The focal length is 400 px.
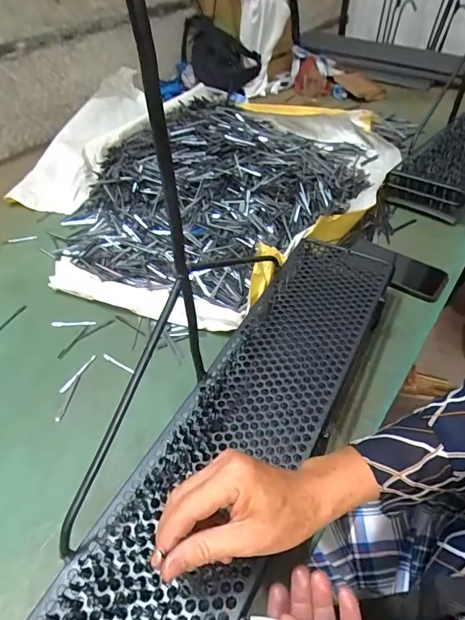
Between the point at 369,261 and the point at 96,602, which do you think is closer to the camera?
the point at 96,602

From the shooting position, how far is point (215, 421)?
0.414 metres

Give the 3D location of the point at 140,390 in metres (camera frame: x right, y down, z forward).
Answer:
(-0.122, 0.107, 0.526)

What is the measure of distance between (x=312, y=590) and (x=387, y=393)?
0.277m

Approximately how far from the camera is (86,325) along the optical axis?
0.612m

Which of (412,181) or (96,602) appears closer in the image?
(96,602)

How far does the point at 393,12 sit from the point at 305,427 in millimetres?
2015

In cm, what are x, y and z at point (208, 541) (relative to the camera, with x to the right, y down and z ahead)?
(-1.6, 15.6, 26.7)

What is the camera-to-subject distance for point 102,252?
0.709m

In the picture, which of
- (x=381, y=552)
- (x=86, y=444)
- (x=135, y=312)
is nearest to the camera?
(x=381, y=552)

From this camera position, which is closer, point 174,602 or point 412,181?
point 174,602

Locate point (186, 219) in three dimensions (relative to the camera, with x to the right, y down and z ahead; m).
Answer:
(-0.091, -0.179, 0.782)

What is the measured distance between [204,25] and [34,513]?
151.9 centimetres

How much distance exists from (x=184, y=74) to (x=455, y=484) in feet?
4.774

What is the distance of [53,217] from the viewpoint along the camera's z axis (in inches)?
32.66

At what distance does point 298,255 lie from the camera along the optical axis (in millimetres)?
606

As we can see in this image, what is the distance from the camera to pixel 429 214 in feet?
2.567

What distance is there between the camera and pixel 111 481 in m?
0.436

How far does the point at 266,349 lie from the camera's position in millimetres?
480

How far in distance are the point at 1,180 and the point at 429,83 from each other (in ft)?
4.345

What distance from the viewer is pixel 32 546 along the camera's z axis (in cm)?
40.1

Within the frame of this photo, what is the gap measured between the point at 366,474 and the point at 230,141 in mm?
716

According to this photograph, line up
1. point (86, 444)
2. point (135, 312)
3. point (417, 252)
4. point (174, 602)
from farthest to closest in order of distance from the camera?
point (417, 252) > point (135, 312) > point (86, 444) > point (174, 602)
